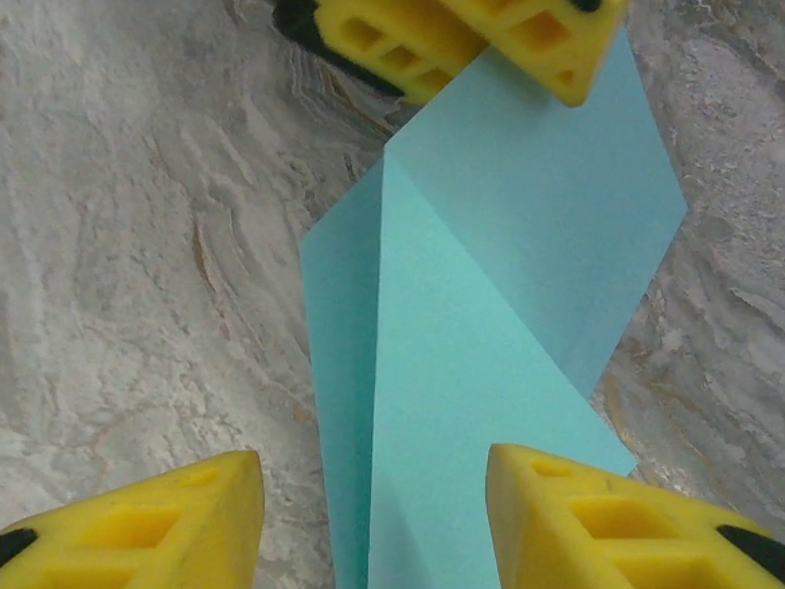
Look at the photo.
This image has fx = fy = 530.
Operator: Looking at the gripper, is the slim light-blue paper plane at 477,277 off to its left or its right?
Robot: Right, that's it.
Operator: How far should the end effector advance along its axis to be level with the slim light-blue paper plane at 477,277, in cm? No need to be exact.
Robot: Still 4 cm.
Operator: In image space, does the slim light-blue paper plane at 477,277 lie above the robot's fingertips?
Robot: Yes.
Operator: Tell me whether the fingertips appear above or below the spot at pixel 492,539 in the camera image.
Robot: The fingertips appear above the spot at pixel 492,539 in the camera image.
